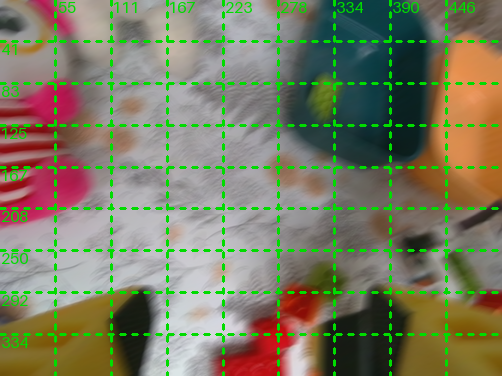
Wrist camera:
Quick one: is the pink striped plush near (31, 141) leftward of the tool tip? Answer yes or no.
Yes.
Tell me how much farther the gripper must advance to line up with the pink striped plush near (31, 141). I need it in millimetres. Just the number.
141
